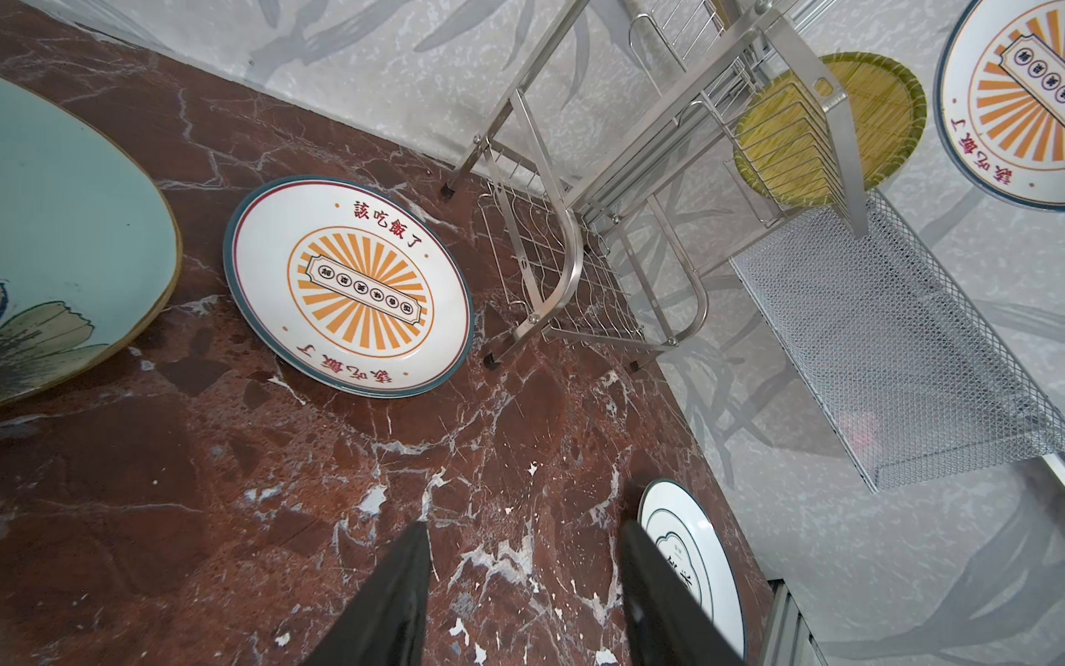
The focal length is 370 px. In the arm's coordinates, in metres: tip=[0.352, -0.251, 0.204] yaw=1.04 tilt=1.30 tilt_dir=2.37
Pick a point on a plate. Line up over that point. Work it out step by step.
Plate: pixel (341, 273)
Going straight down, the gripper lands at: (294, 630)
Gap right in the image ≈ -0.054 m (measured parallel to the ground, though from here the point appears right of the landing spot)
Gap up in the image ≈ 0.226 m
Image right, in the arm's axes = (cos(yaw), sin(yaw)) = (cos(1.04), sin(1.04)) = (0.506, 0.862)
Image up, in the arm's axes = (-sin(yaw), cos(yaw)) = (-0.862, 0.506)
Move = gap right × image right + gap up × image up = -0.054 × (0.506, 0.862) + 0.226 × (-0.862, 0.506) = (-0.222, 0.068) m
New position = tip + move = (0.352, -0.251) + (-0.222, 0.068) = (0.130, -0.183) m
Length of the move = √((-0.222)² + 0.068²) = 0.232 m
Lined up before moving (within 0.02 m)? 0.232 ≥ 0.02, so no
